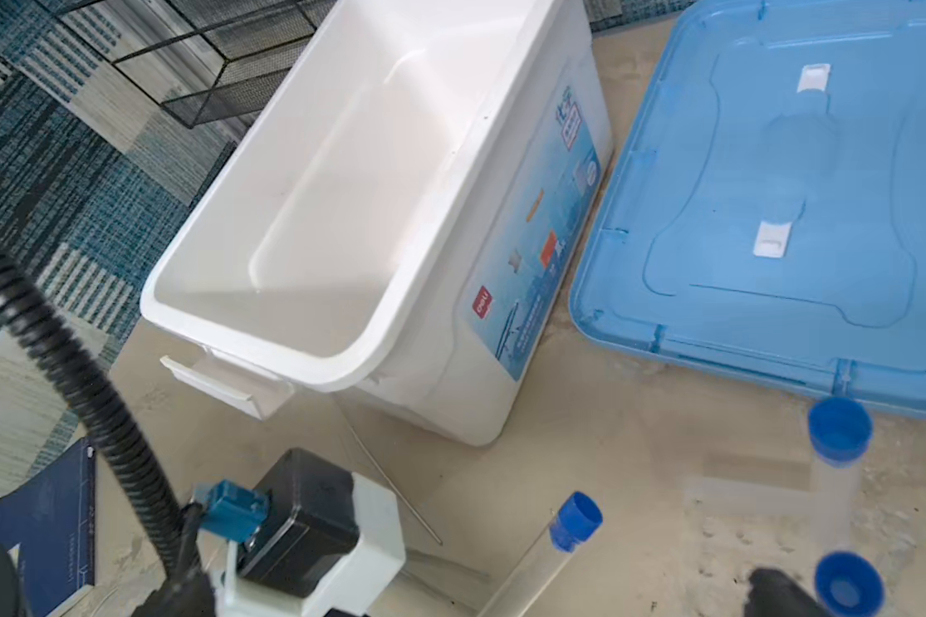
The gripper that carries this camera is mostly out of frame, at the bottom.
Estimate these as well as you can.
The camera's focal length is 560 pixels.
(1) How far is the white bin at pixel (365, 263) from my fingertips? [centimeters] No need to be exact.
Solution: 44 cm
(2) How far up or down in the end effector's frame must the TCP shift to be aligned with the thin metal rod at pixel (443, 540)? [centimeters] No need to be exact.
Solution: Down by 23 cm
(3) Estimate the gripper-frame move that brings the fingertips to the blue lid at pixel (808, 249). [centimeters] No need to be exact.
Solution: Right by 21 cm, down by 5 cm, forward by 27 cm
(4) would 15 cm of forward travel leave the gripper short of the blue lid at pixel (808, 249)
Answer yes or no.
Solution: Yes
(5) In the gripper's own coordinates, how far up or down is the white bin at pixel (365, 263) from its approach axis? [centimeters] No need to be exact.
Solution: Down by 12 cm
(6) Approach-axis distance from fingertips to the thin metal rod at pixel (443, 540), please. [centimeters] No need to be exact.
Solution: 21 cm
